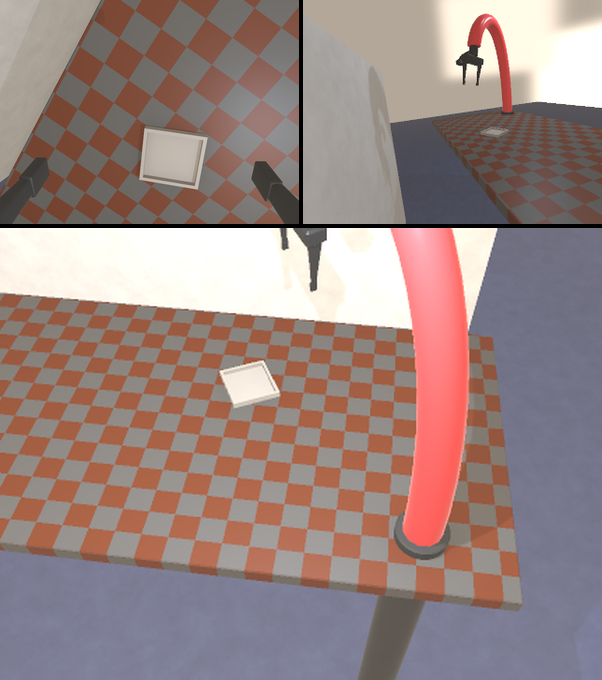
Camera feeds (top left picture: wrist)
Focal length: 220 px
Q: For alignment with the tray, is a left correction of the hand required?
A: no
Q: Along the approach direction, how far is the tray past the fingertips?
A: 0.215 metres
